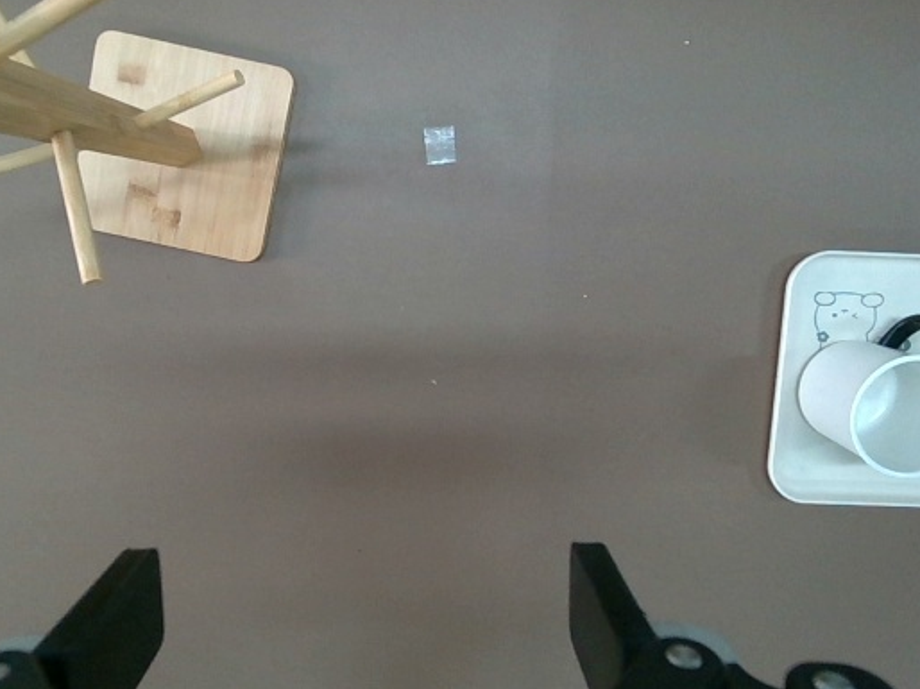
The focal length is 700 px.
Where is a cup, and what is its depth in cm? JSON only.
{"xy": [899, 408], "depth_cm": 58.7}
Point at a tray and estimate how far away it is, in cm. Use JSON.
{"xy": [843, 296], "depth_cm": 58.3}
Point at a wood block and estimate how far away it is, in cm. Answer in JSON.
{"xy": [206, 206], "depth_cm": 57.2}
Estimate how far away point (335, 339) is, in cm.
58.9
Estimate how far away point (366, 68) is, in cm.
56.3
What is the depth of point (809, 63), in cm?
56.2
